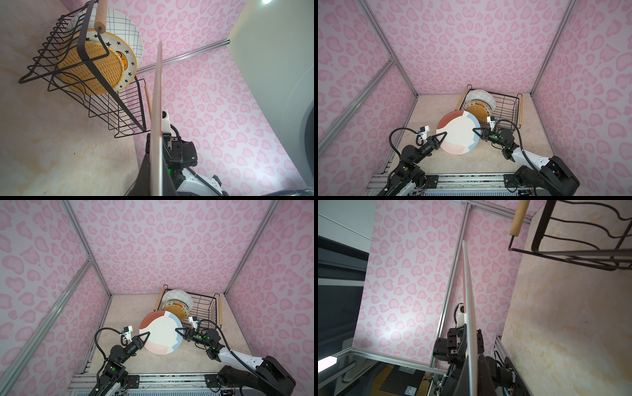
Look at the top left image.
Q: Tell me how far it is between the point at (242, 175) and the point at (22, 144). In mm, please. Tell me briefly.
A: The distance from the point at (242, 175) to the point at (22, 144) is 1016mm.
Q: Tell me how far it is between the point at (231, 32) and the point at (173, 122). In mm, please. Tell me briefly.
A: The distance from the point at (231, 32) to the point at (173, 122) is 829mm.
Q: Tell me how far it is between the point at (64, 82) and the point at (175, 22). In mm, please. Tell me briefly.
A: The distance from the point at (64, 82) to the point at (175, 22) is 660mm.
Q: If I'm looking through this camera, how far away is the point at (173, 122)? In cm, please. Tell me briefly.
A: In this image, the depth of the point at (173, 122) is roughly 83.7cm.
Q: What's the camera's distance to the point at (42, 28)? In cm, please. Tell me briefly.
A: Along the camera's viewing axis, the point at (42, 28) is 30.1cm out.
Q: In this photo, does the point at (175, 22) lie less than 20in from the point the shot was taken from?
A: Nope.
